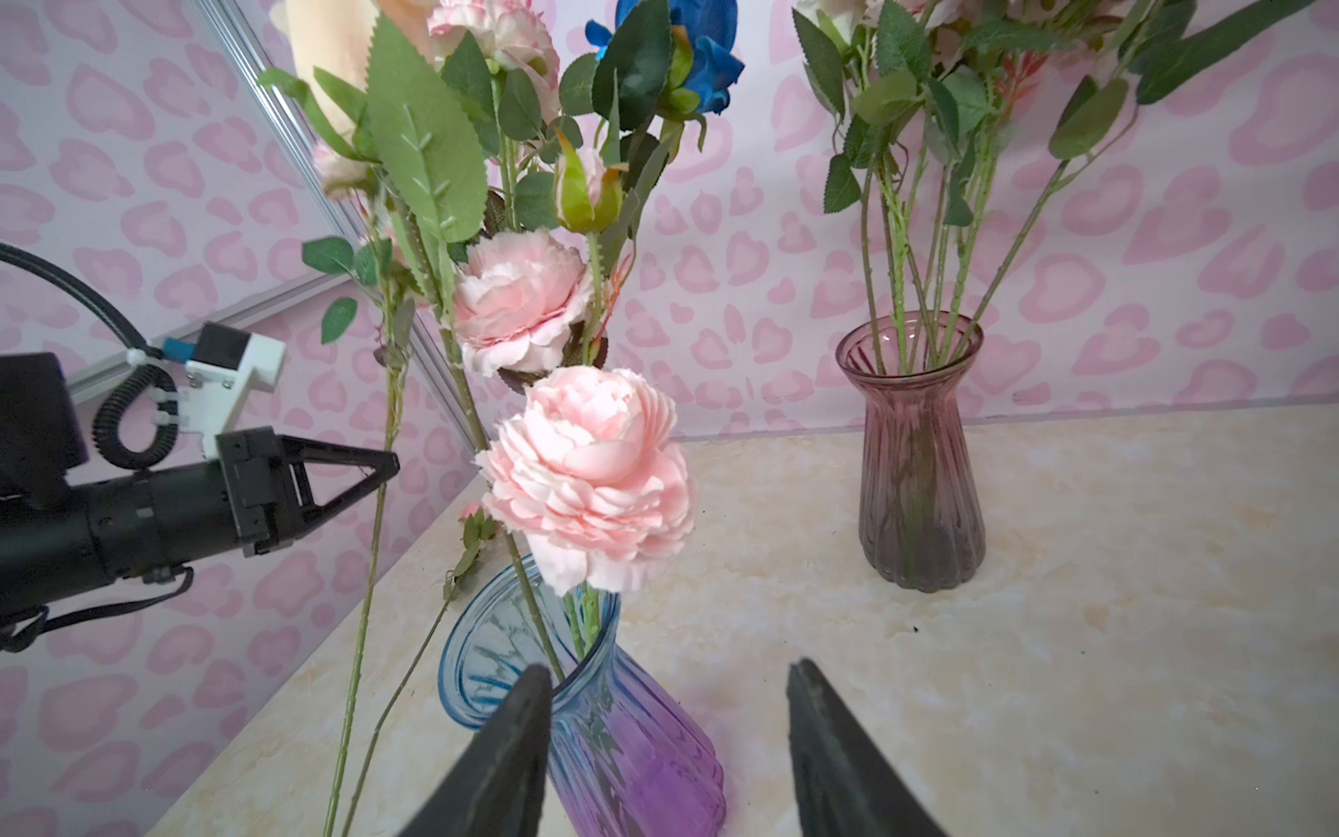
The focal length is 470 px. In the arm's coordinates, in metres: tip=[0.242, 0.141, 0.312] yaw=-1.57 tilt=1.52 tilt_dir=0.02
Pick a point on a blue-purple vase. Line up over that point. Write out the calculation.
Blue-purple vase: at (629, 741)
Where the gripper would land: below the image
Gap right in the image ≈ -0.082 m
Gap up in the image ≈ 0.090 m
Image right, in the arm's axes = (cos(yaw), sin(yaw)) = (cos(-1.57), sin(-1.57)) = (0.001, -1.000)
Image up, in the arm's axes = (-sin(yaw), cos(yaw)) = (1.000, 0.001)
Move = gap right × image right + gap up × image up = -0.082 × (0.001, -1.000) + 0.090 × (1.000, 0.001) = (0.090, 0.082) m
Target = tip + move = (0.242, 0.141) + (0.090, 0.082) = (0.332, 0.223) m
Length of the move = √(0.090² + 0.082²) = 0.122 m
Lined up to begin with (within 0.02 m)? 0.122 ≥ 0.02, so no
